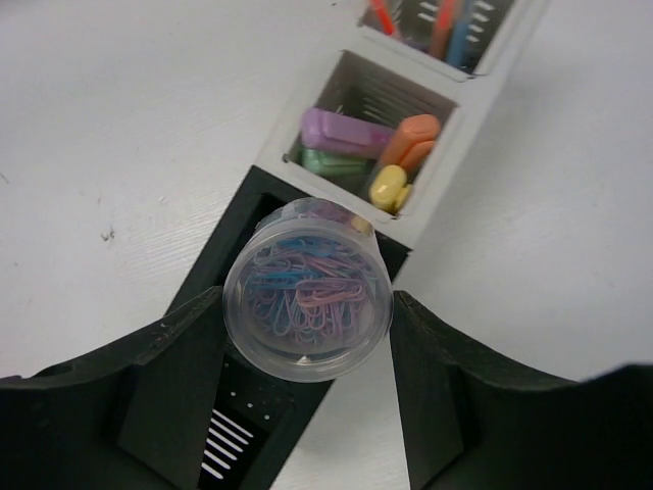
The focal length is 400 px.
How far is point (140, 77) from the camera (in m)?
0.39
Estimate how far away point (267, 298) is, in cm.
14.8
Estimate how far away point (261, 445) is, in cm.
23.8
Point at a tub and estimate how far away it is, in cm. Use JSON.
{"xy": [307, 291], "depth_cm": 14.9}
